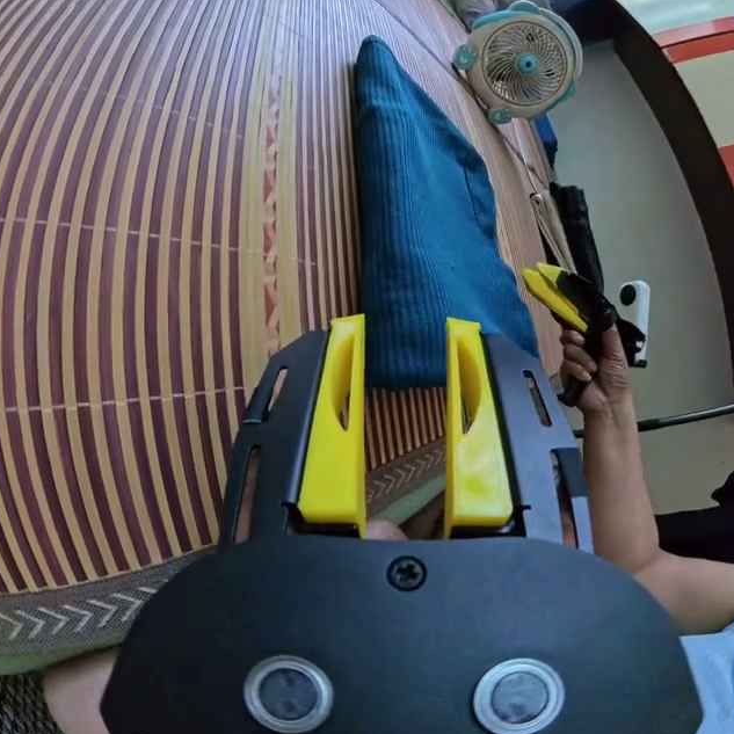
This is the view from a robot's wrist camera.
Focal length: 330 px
From the viewpoint of this shot, is point x=494, y=176 under 41 cm away?
1: Yes
2: No
2
From the viewpoint of this shot, is point x=171, y=166 under 30 cm away?
1: No
2: Yes
2
From the viewpoint of this shot, is point x=362, y=205 under 21 cm away?
1: No
2: Yes
1
From the viewpoint of this shot, is point x=568, y=218 under 200 cm away?
1: Yes
2: No
1
